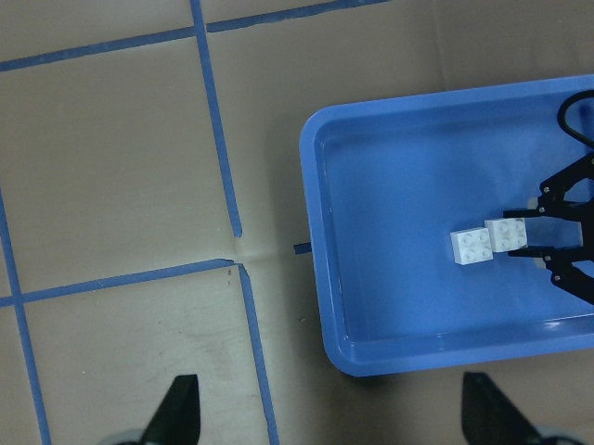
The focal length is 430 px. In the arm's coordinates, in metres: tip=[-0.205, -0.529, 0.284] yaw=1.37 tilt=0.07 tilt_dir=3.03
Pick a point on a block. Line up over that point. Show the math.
Block: at (471, 245)
Going straight down, the gripper lands at: (314, 274)
Offset right in the image ≈ 0.156 m
Offset up in the image ≈ 0.026 m
Image right, in the arm's axes = (cos(yaw), sin(yaw)) = (cos(1.37), sin(1.37)) = (0.199, 0.980)
Image up, in the arm's axes = (-sin(yaw), cos(yaw)) = (-0.980, 0.199)
Move = offset right × image right + offset up × image up = 0.156 × (0.199, 0.980) + 0.026 × (-0.980, 0.199) = (0.006, 0.158) m
New position = tip + move = (-0.205, -0.529) + (0.006, 0.158) = (-0.199, -0.371) m
Distance to move = √(0.006² + 0.158²) = 0.158 m
Lined up already (within 0.02 m)? 0.158 ≥ 0.02, so no
